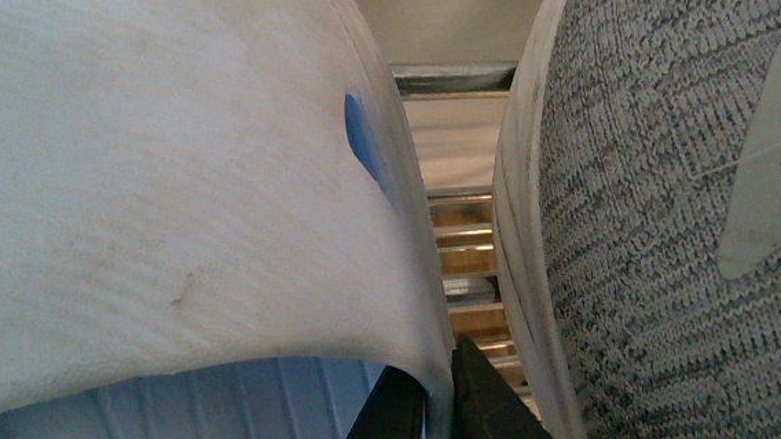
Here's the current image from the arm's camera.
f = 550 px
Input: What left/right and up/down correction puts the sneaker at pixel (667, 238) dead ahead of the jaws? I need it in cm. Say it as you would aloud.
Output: four centimetres to the right; two centimetres up
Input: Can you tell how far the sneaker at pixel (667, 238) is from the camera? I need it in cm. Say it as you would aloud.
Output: nine centimetres
